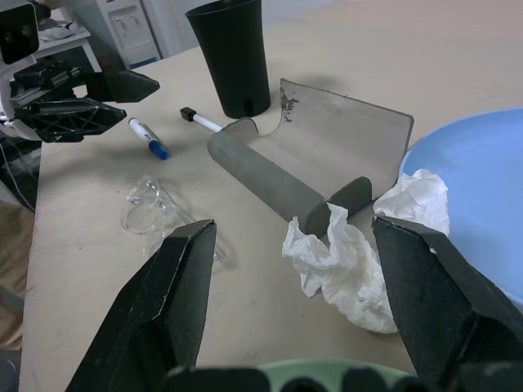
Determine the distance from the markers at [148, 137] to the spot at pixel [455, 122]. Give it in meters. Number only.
0.297
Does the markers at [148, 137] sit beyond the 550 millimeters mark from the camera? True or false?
false
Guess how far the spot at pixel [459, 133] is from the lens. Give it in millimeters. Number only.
221
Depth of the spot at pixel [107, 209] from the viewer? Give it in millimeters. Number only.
283
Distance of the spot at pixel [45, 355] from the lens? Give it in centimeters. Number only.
18.3
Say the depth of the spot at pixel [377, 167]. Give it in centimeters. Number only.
24.0
